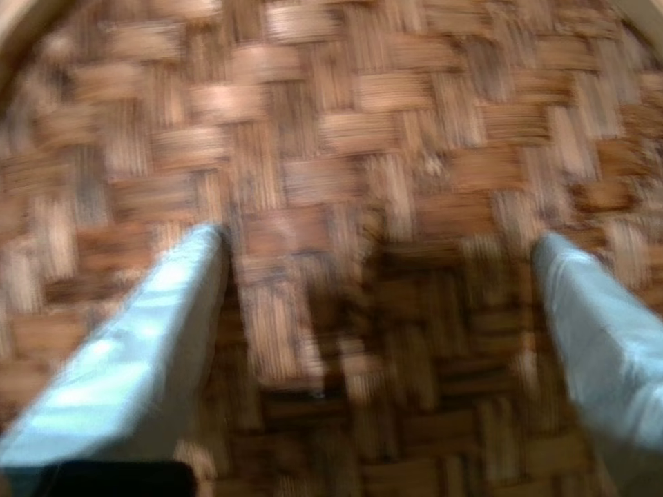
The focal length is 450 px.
Input: Let me know the depth of the lid at pixel (354, 139).
a) 2.9 inches
b) 10.0 inches
c) 5.4 inches
Output: c
Input: What's the camera's distance to pixel (288, 59)?
a) 1.8 inches
b) 5.5 inches
c) 3.1 inches
Output: b
Input: Give me the direct distance from the lid at pixel (354, 139) to pixel (454, 158).
a) 2.5 inches
b) 1.3 inches
c) 10.2 inches
d) 5.1 inches
Output: b
Input: From pixel (314, 413), how far is pixel (307, 330)?
a) 0.4 inches
b) 0.2 inches
c) 0.6 inches
d) 1.0 inches
Output: d
